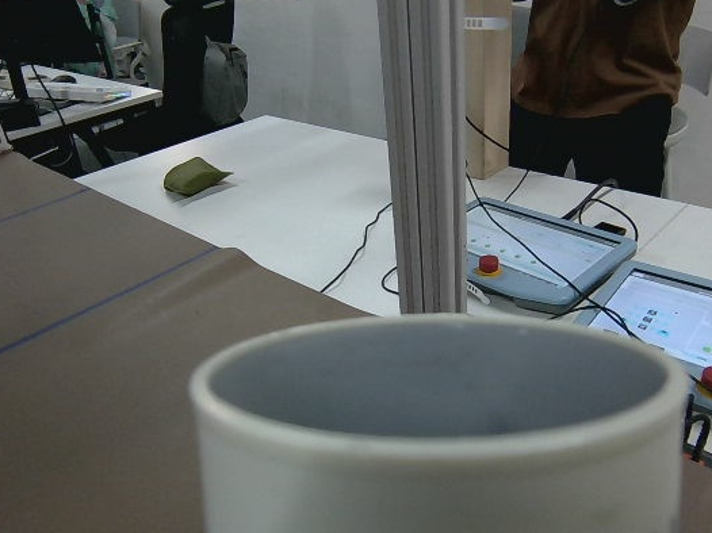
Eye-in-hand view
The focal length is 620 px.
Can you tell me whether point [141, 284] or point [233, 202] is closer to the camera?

Point [141, 284].

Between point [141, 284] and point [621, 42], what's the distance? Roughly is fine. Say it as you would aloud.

Forty-five inches.

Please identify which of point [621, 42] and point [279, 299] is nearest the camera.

Point [279, 299].

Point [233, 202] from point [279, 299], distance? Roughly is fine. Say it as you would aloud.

Twenty-three inches.

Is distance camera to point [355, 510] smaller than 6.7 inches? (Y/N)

Y.

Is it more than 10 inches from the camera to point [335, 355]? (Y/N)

N.

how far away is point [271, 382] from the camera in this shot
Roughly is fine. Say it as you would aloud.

Five inches.

